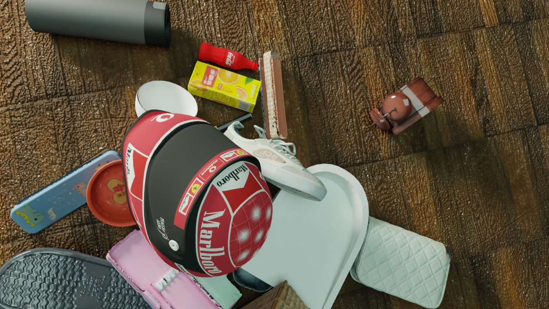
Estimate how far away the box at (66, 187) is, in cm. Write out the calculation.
Edges: (15, 221), (120, 158)
Actual size across the view ~ 22.4 cm
Apparent size = sqrt((120 - 15)**2 + (221 - 158)**2) = 122 px
Focal length ~ 390 px
Distance = focal length * actual size / apparent size = 390 * 22.4 / 122 = 71.6 cm
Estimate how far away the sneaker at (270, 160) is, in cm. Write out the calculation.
Edges: (238, 120), (308, 199)
Actual size across the view ~ 19.5 cm
Apparent size = sqrt((308 - 238)**2 + (199 - 120)**2) = 106 px
Distance = focal length * actual size / apparent size = 390 * 19.5 / 106 = 71.7 cm
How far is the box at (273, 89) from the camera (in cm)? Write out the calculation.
Edges: (268, 51), (276, 139)
Actual size across the view ~ 18.1 cm
Apparent size = sqrt((276 - 268)**2 + (139 - 51)**2) = 88 px
Distance = focal length * actual size / apparent size = 390 * 18.1 / 88 = 80.2 cm
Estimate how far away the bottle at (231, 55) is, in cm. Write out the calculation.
Edges: (199, 49), (258, 66)
Actual size across the view ~ 12.3 cm
Apparent size = sqrt((258 - 199)**2 + (66 - 49)**2) = 61 px
Distance = focal length * actual size / apparent size = 390 * 12.3 / 61 = 78.6 cm
